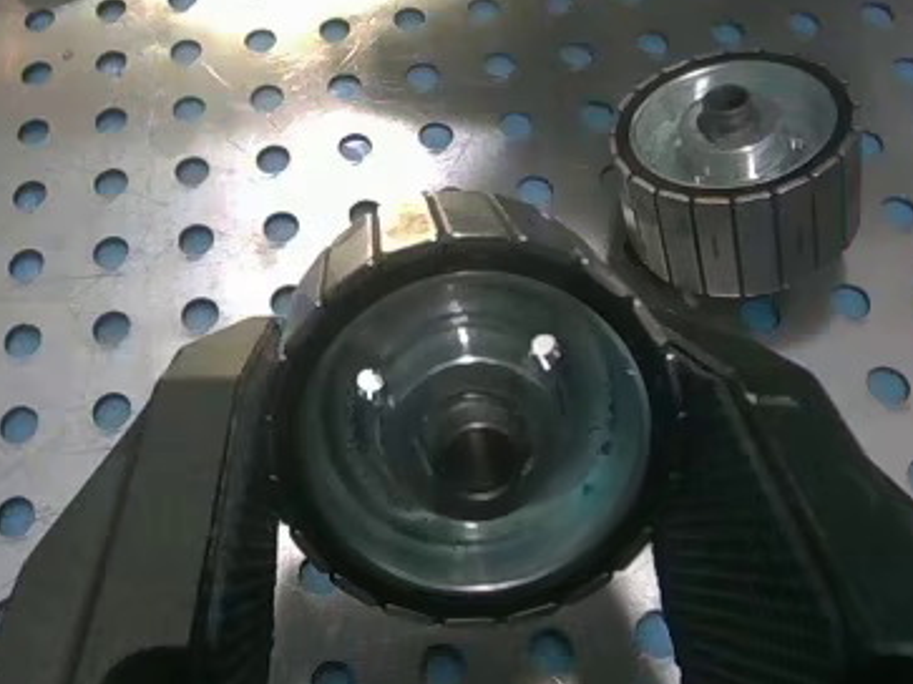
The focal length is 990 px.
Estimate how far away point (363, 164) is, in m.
0.17
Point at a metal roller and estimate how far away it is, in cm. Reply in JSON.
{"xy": [735, 142], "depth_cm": 14.1}
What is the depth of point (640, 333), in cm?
9.1
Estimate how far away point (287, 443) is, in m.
0.10
